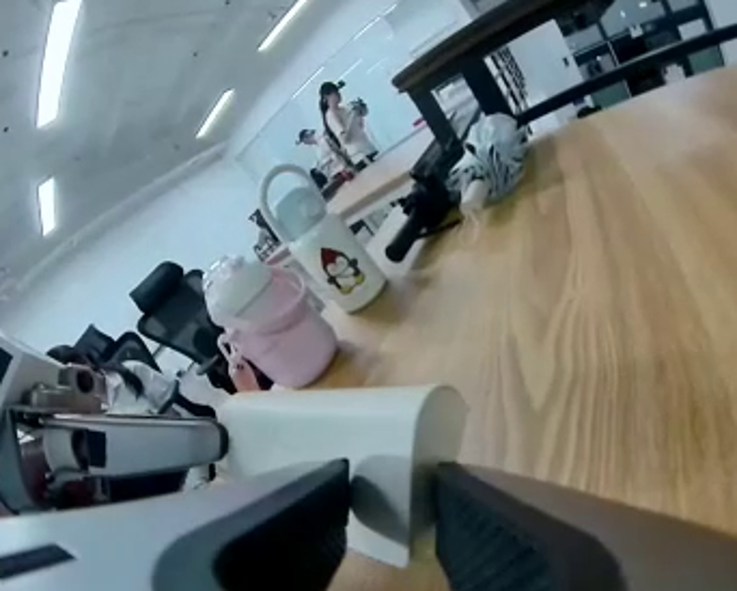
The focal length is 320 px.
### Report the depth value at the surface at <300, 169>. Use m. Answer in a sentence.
Along the camera's viewing axis, the surface at <300, 169> is 0.403 m out.

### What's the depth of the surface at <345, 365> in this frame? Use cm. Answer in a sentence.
From the viewpoint of this photo, the surface at <345, 365> is 36.0 cm away.

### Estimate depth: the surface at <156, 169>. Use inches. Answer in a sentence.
Measured from the camera, the surface at <156, 169> is 187.5 in away.

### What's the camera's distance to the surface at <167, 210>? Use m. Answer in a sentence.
From the viewpoint of this photo, the surface at <167, 210> is 4.767 m away.

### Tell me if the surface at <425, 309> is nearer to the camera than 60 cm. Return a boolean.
True

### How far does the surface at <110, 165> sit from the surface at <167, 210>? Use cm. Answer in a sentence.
From the surface at <167, 210> to the surface at <110, 165> it is 120.5 cm.

